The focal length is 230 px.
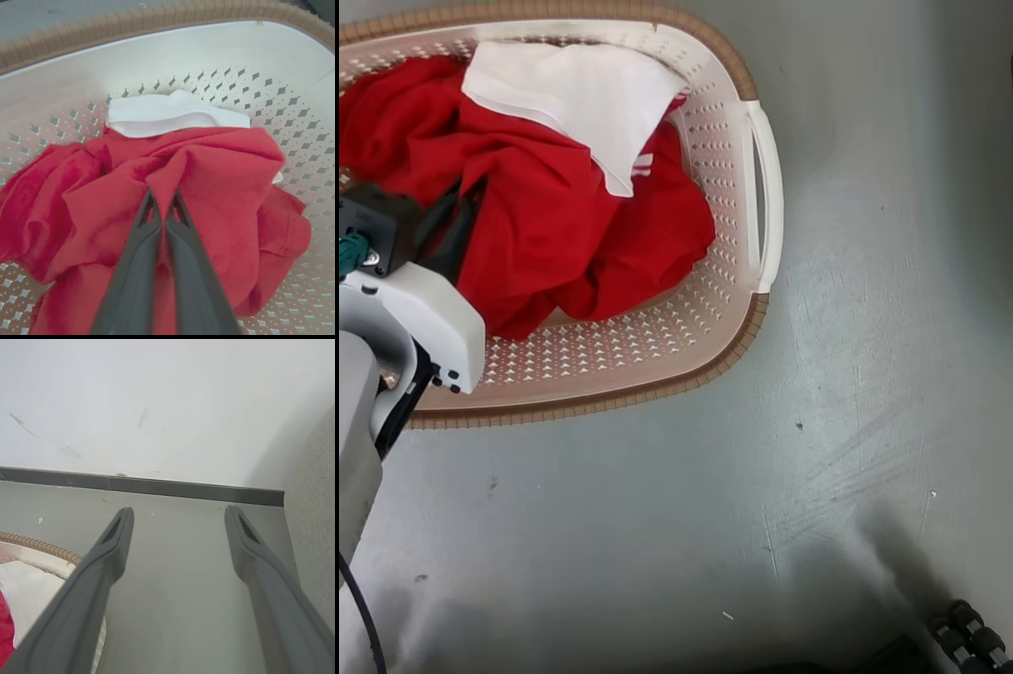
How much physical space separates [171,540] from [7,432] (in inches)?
16.10

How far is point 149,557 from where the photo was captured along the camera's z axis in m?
0.436

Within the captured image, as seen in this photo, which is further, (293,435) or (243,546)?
(293,435)

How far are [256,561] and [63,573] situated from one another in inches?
11.34

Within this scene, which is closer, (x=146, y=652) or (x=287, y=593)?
(x=287, y=593)

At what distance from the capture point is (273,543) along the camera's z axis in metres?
0.440

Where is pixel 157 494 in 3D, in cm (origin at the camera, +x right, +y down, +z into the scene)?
(-2.2, -2.7, 53.4)

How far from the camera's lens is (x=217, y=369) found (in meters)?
0.310

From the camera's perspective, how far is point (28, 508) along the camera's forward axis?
20.71 inches

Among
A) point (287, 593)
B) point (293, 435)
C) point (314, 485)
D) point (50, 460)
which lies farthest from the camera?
point (50, 460)

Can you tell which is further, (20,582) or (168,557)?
(168,557)

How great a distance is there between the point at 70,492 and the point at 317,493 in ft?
1.643

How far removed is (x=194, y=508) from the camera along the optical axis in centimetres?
50.6

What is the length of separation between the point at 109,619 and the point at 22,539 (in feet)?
0.613

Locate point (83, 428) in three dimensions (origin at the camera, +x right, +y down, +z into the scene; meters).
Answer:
(-0.157, -0.147, 0.430)

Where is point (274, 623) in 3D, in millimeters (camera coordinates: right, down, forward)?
(28, 31, 61)

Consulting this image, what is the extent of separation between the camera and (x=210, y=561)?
42.6 centimetres

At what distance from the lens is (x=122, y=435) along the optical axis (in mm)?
427

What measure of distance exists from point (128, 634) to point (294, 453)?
400 millimetres

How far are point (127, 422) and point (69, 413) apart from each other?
10.8 cm

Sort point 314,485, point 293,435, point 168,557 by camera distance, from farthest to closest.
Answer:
point 168,557, point 293,435, point 314,485

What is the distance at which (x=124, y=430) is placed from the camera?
416 mm

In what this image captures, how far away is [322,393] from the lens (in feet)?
1.003
